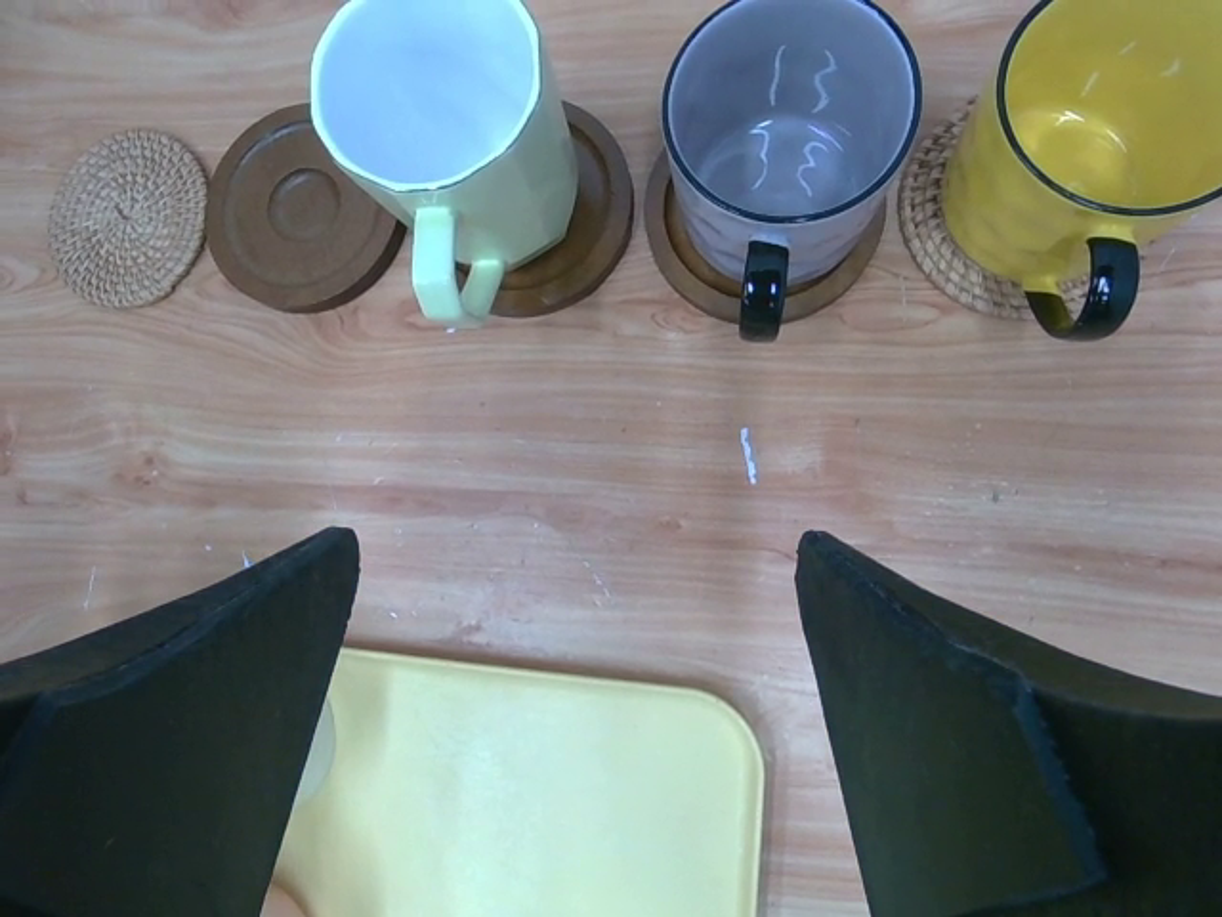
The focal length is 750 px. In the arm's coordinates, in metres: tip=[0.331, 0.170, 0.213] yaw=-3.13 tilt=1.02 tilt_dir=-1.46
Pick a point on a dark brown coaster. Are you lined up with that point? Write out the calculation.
Dark brown coaster: at (298, 237)
Going straight down, the gripper lands at: (657, 556)
Error right in the image ~ -0.182 m
Error up in the image ~ 0.161 m
Image right, in the arm's axes = (cos(yaw), sin(yaw)) = (cos(-3.13), sin(-3.13)) = (-1.000, -0.012)
Image up, in the arm's axes = (-sin(yaw), cos(yaw)) = (0.012, -1.000)
Move = error right * image right + error up * image up = -0.182 * (-1.000, -0.012) + 0.161 * (0.012, -1.000) = (0.184, -0.159) m
Target = tip + move = (0.331, 0.170) + (0.184, -0.159) = (0.515, 0.011) m
Length of the move = sqrt(0.184**2 + (-0.159)**2) = 0.243 m
Lined up (within 0.02 m)? 0.243 >= 0.02, so no
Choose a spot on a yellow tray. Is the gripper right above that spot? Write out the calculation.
Yellow tray: at (485, 791)
Going straight down, the gripper lands at: (657, 556)
Error right in the image ~ -0.080 m
Error up in the image ~ -0.108 m
Image right, in the arm's axes = (cos(yaw), sin(yaw)) = (cos(-3.13), sin(-3.13)) = (-1.000, -0.012)
Image up, in the arm's axes = (-sin(yaw), cos(yaw)) = (0.012, -1.000)
Move = error right * image right + error up * image up = -0.080 * (-1.000, -0.012) + (-0.108) * (0.012, -1.000) = (0.079, 0.109) m
Target = tip + move = (0.331, 0.170) + (0.079, 0.109) = (0.410, 0.279) m
Length of the move = sqrt(0.079**2 + 0.109**2) = 0.135 m
Lined up (within 0.02 m)? 0.135 >= 0.02, so no
